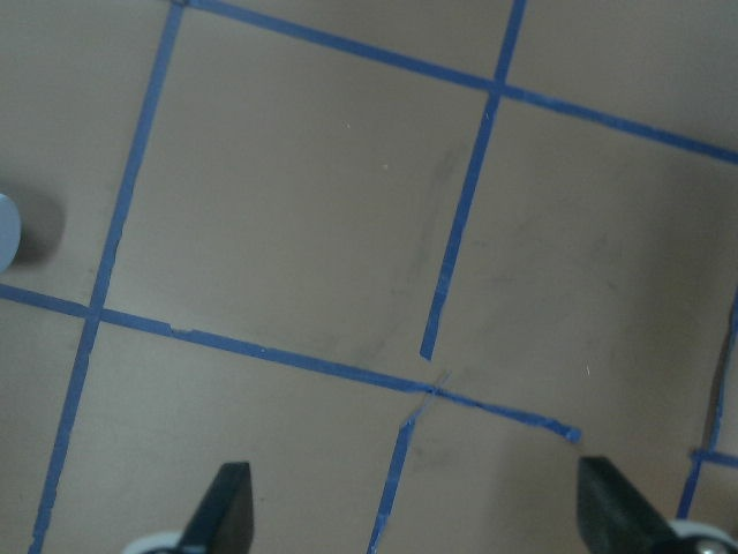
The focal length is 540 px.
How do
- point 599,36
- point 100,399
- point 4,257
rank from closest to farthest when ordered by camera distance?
1. point 4,257
2. point 100,399
3. point 599,36

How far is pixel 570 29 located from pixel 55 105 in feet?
1.267

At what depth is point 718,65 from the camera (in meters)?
0.421

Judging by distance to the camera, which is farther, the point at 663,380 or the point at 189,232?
the point at 663,380

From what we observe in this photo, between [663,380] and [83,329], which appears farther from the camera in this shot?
[663,380]

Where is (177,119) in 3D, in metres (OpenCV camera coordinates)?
(-0.140, -0.116, 0.389)

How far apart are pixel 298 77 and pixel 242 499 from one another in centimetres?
33.1

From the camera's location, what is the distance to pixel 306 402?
40.0 centimetres

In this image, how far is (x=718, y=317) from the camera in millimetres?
425

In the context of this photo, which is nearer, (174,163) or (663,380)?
(174,163)

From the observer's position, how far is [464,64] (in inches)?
15.94

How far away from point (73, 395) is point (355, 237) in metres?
0.235

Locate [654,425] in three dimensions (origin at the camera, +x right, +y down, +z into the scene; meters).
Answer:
(0.224, 0.116, 0.422)

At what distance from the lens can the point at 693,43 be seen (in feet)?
1.375

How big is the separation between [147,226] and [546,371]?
1.044ft

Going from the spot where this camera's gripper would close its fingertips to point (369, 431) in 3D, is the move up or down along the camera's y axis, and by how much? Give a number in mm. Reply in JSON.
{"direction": "down", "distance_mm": 57}

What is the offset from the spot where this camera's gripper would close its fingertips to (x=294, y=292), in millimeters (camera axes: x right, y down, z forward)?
(-68, -48, 237)

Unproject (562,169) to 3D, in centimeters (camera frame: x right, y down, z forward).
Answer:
(14.8, -8.5, 41.2)

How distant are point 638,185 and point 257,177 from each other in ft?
0.961

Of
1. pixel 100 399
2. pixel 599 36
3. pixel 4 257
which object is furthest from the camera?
pixel 599 36

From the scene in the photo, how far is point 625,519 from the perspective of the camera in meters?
0.118

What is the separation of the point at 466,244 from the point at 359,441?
0.557 feet

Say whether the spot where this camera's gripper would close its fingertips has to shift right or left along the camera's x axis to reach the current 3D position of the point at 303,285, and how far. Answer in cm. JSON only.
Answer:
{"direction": "left", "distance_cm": 6.2}

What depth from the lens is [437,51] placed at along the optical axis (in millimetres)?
403

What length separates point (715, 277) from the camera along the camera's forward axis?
0.424m

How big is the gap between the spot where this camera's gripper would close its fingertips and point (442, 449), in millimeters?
262

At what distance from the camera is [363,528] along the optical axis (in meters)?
0.405
